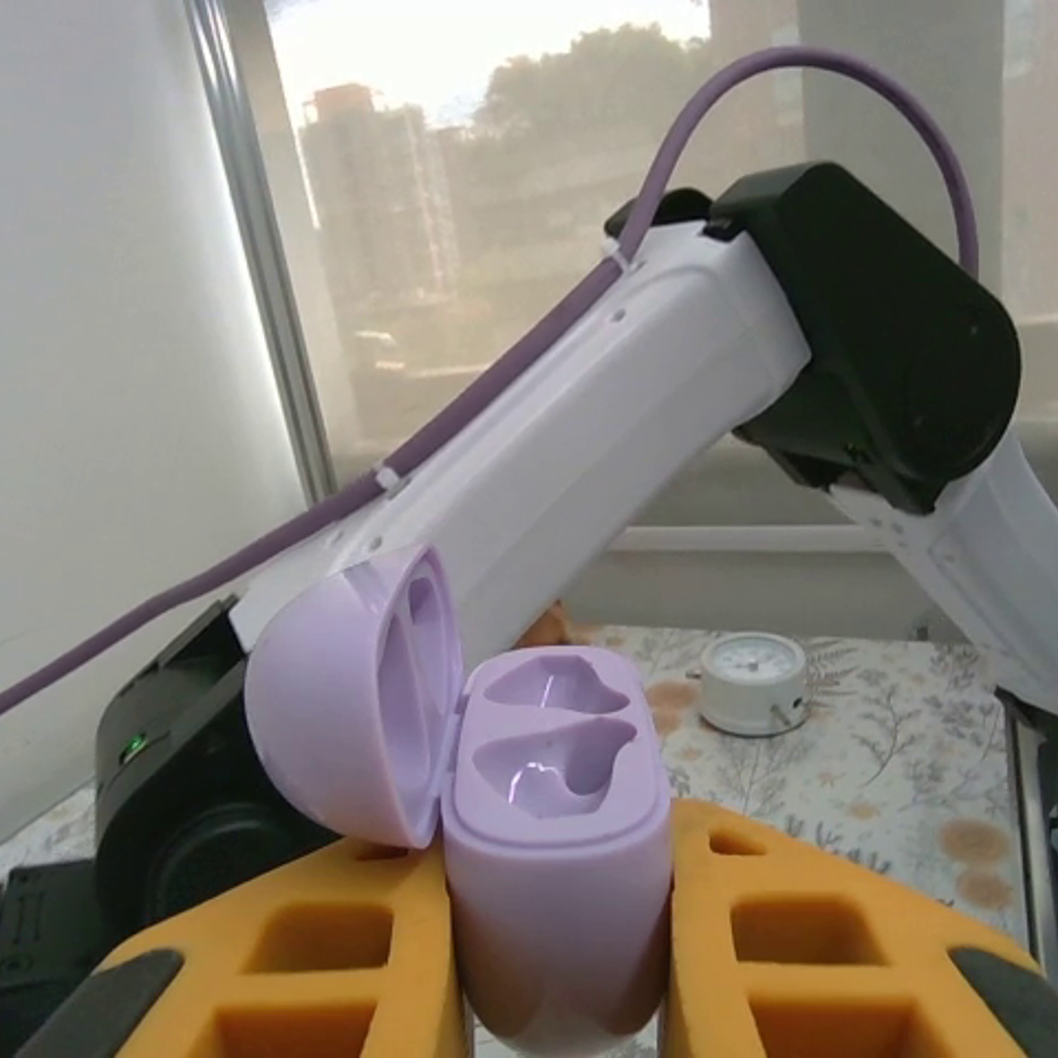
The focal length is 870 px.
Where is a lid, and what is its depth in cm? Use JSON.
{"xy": [353, 702], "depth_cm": 7.1}
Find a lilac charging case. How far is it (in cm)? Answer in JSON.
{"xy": [560, 827], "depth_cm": 6.9}
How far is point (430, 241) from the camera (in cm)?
92.6
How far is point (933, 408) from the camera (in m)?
0.271
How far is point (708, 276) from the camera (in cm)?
24.6
